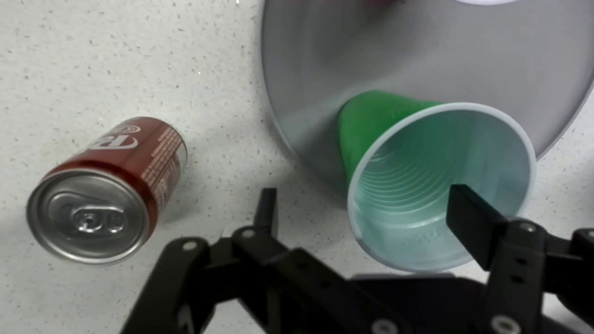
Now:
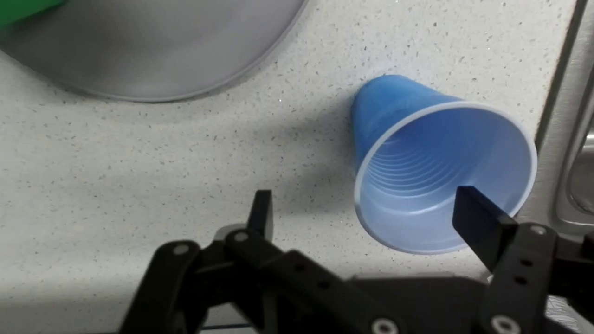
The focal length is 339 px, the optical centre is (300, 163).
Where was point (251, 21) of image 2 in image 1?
[537, 113]
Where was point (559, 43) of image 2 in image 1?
out of view
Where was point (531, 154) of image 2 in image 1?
moved
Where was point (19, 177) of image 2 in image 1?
hidden
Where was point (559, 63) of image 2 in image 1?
out of view
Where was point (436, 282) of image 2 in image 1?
on the gripper
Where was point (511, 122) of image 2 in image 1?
moved
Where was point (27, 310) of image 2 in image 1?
out of view
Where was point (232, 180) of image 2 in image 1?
hidden
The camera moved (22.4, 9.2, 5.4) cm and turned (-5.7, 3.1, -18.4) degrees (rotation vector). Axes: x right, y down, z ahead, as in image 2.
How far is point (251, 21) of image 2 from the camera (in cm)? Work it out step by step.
Match in image 1: (537, 113)
Lens distortion: small
Corrected for the turn = (537, 113) rotated by (5.7, -3.1, 18.4) degrees = (521, 154)
Shift in x = 521 − 251 = 270 px
Pixels from centre = 521 − 300 = 221 px
Depth = (focal length × move right − pixels from centre × move ahead) ÷ shift = (339 × 22.4 − 221 × 5.4) ÷ 270 = (7593.6 − 1193.4) ÷ 270 = 6400.2 ÷ 270 = 23.7 cm
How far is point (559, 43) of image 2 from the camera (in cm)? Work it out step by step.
Match in image 1: out of view, so can't triangulate
Depth ≈ 25.9 cm
